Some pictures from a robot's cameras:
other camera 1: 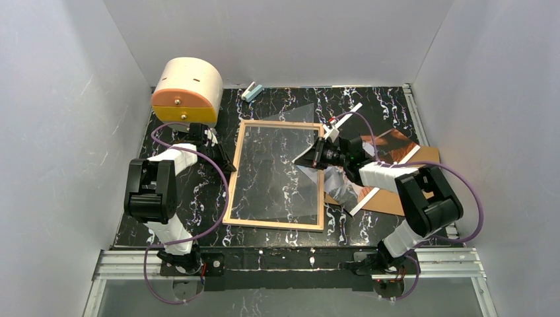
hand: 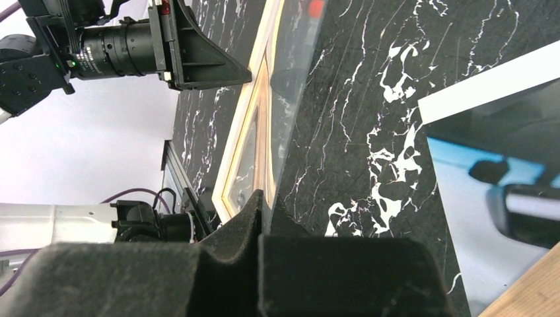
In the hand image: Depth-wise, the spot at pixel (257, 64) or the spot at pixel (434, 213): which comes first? the spot at pixel (434, 213)
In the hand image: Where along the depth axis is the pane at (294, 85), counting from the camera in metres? about 0.305 metres
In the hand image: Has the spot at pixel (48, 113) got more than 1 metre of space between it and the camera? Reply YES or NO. NO
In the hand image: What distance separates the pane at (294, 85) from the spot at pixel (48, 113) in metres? about 0.595 metres
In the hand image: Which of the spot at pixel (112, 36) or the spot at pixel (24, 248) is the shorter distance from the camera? the spot at pixel (112, 36)
